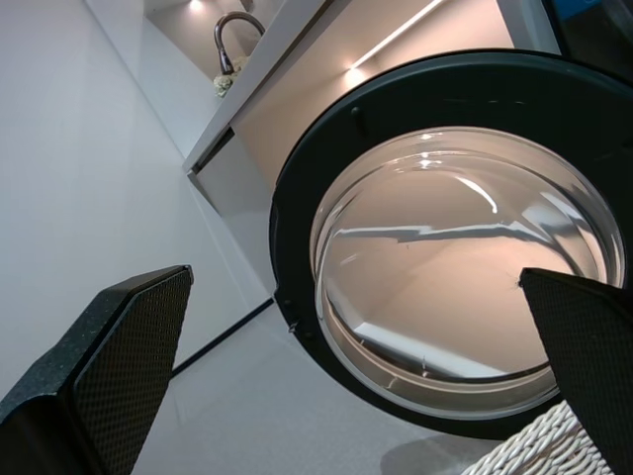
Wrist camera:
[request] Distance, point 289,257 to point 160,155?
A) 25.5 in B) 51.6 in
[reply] B
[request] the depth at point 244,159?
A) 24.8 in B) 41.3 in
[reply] B
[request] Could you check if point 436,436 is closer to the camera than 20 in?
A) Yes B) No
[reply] B
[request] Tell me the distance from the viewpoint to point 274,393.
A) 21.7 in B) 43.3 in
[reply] B
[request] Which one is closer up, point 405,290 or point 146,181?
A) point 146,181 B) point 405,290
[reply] B
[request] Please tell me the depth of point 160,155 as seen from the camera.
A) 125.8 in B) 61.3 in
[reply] B
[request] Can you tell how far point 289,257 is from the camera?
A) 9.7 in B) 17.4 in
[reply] B
